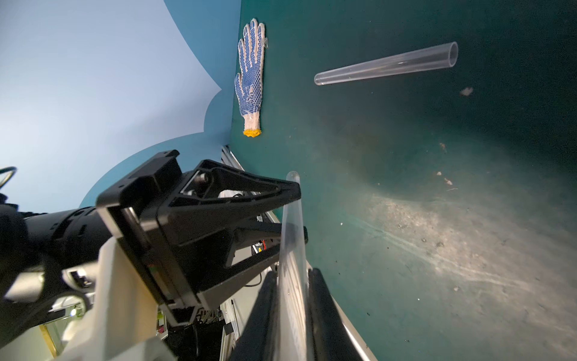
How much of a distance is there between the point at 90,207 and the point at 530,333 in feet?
0.966

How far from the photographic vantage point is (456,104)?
14.9 centimetres

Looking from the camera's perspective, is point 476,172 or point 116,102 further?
point 116,102

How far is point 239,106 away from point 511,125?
0.473 metres

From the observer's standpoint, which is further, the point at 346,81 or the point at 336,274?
the point at 336,274

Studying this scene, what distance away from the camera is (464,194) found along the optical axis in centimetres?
14.8

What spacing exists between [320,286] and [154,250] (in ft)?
0.294

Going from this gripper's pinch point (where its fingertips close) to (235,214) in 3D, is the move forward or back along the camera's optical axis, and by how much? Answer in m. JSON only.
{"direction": "forward", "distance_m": 0.030}

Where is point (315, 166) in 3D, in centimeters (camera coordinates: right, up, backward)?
(3.6, 0.3, -27.9)

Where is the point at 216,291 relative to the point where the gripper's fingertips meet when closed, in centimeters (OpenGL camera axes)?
(-4.5, -1.9, -2.9)

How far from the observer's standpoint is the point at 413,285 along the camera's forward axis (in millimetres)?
181

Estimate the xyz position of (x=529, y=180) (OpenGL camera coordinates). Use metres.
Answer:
(0.146, -0.007, -0.122)

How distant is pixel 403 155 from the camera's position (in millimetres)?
181

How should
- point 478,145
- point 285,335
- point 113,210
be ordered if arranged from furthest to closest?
point 478,145 > point 113,210 > point 285,335

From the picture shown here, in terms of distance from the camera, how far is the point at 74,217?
0.132m

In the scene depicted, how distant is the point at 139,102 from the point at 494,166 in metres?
0.590

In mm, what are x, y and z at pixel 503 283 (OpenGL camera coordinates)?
(142, -71, -134)

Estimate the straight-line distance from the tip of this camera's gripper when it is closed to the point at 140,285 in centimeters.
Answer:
8.0

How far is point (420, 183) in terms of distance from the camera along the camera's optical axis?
0.171m

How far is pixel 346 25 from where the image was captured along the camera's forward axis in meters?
0.223

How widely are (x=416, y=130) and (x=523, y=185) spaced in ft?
0.235

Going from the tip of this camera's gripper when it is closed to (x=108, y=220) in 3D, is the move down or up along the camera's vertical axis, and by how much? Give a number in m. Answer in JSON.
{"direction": "up", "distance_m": 0.027}

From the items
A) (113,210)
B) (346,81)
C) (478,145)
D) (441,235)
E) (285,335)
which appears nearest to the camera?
(285,335)

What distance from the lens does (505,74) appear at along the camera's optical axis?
127 mm

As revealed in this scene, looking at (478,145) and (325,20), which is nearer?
(478,145)

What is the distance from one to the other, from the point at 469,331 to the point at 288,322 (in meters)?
0.171

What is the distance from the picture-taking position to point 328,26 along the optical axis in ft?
0.805
